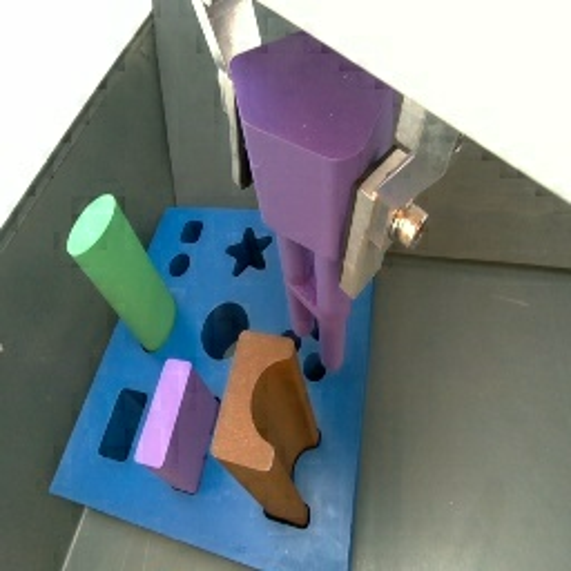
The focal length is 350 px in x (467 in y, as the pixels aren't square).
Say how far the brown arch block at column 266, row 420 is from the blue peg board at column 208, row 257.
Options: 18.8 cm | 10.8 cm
18.8 cm
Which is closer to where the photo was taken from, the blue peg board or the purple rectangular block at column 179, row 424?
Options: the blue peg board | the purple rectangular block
the purple rectangular block
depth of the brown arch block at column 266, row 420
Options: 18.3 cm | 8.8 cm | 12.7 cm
18.3 cm
